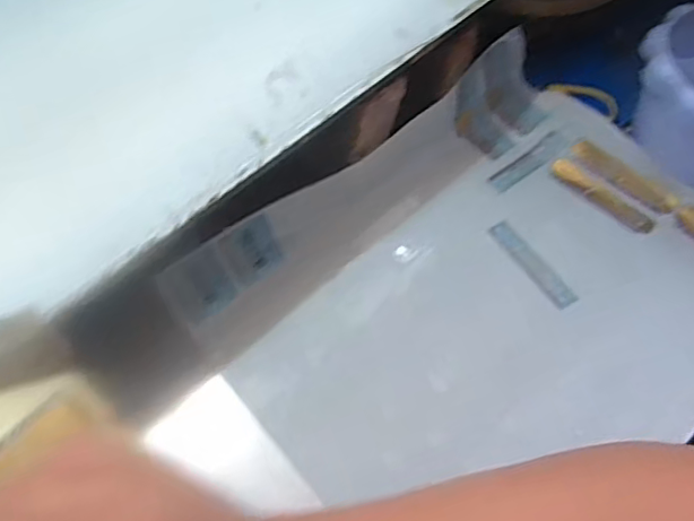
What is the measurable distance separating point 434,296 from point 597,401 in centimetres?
13.0

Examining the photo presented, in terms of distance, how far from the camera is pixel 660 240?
0.555 meters

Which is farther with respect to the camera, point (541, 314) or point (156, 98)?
point (541, 314)

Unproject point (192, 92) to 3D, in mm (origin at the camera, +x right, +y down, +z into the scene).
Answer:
(-109, -119, 439)

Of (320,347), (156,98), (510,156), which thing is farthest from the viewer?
(510,156)

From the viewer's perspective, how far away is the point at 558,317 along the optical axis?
0.514 m

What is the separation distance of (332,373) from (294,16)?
0.267 meters

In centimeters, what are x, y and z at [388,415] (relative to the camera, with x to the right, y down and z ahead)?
(2.6, 10.6, 47.1)

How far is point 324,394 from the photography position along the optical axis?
0.478m

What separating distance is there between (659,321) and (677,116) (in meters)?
0.163

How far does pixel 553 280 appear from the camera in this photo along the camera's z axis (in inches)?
20.81

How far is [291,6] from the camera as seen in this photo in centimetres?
48.0

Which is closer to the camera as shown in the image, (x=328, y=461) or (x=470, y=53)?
(x=328, y=461)

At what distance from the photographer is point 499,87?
23.68 inches

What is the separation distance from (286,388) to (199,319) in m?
0.081

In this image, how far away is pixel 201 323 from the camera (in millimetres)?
481

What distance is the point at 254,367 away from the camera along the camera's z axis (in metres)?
0.481

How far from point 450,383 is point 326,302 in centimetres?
10.6

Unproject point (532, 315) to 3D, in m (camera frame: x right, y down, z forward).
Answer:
(0.137, 0.039, 0.515)

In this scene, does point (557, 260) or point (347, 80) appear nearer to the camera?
point (347, 80)

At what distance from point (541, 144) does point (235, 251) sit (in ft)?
0.947

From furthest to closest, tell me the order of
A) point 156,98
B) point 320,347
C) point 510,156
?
point 510,156 > point 320,347 > point 156,98

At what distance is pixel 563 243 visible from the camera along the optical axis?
54.5 cm
